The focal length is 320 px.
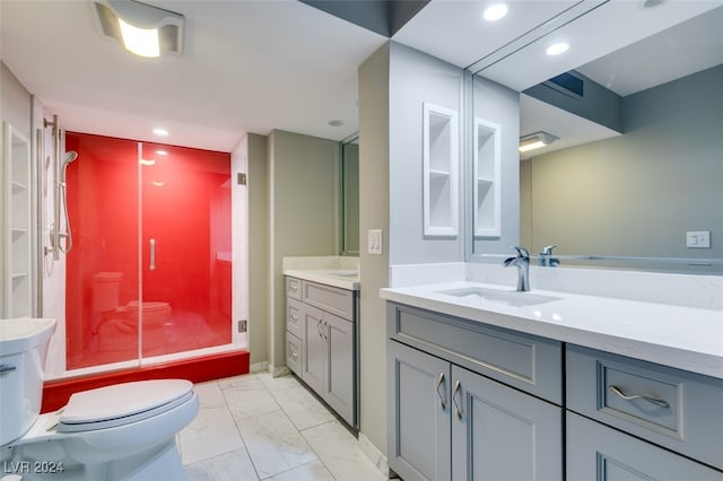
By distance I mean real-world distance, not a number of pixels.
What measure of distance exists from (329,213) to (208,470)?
2.02 metres

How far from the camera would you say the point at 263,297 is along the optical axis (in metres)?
2.90

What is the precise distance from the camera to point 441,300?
1.18 meters

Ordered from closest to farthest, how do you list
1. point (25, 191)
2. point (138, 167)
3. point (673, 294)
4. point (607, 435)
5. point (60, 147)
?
point (607, 435)
point (673, 294)
point (25, 191)
point (60, 147)
point (138, 167)

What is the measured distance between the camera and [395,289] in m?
1.47

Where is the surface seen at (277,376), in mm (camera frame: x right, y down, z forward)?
(-711, 1150, 2729)

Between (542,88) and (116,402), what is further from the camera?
(542,88)

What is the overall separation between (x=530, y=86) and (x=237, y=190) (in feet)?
8.61

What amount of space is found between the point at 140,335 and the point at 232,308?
794 mm

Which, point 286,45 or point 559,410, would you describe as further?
point 286,45

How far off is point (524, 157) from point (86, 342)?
3666 millimetres

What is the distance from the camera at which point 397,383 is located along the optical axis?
4.73 feet

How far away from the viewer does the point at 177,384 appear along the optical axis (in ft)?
5.00

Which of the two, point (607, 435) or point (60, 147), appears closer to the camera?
point (607, 435)

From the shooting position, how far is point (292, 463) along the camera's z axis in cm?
162

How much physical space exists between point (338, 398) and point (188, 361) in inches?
57.2

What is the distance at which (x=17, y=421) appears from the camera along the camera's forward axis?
1.16m

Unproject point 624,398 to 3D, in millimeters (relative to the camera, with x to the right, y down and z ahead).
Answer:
(596, 358, 733)

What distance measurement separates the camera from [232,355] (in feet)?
9.06

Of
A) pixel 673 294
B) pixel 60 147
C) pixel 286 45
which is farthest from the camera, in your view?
pixel 60 147

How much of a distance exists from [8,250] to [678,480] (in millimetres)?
2707

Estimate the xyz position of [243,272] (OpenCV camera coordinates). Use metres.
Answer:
(-1.11, 0.30, 3.03)

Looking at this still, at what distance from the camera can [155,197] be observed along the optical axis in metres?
3.12
